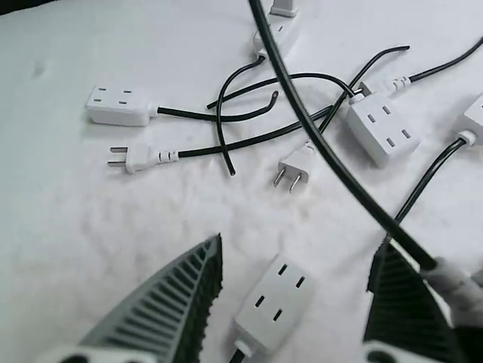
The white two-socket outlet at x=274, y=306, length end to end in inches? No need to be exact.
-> 2 inches
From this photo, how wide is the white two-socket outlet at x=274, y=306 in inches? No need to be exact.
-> 1 inch
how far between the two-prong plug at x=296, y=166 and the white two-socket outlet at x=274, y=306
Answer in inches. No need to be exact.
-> 4 inches
